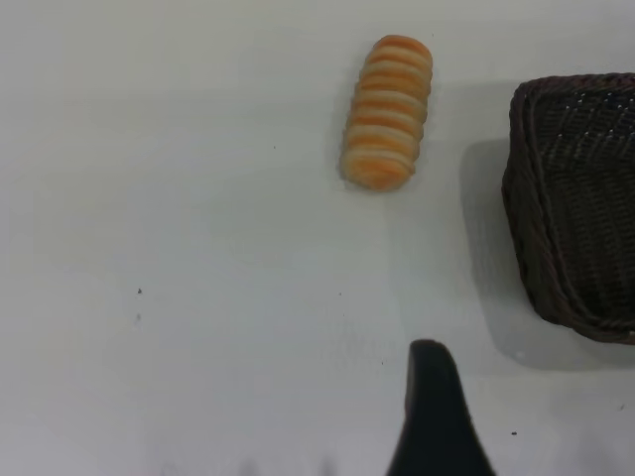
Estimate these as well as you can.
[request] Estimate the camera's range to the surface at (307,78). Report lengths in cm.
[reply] Maybe 55.7 cm.
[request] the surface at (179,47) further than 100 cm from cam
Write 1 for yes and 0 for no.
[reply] 0
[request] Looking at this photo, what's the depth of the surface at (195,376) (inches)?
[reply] Approximately 17.7 in.
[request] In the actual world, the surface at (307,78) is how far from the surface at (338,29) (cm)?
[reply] It's about 6.6 cm.
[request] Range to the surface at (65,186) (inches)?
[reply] Roughly 19.5 in.
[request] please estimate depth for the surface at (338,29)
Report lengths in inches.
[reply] It's 22.9 in away.
